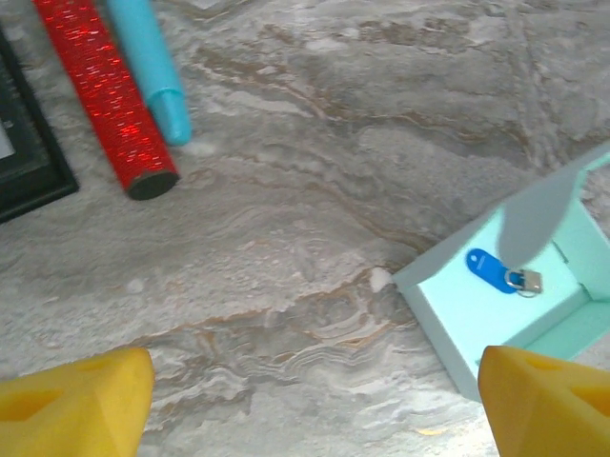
the way the metal clip has to move sideways to be horizontally centred in the shot: left.
Carrying the metal clip to the red glitter tube means a horizontal move to the left in the frame.
the on-screen vertical direction for getting the red glitter tube to the metal clip is down
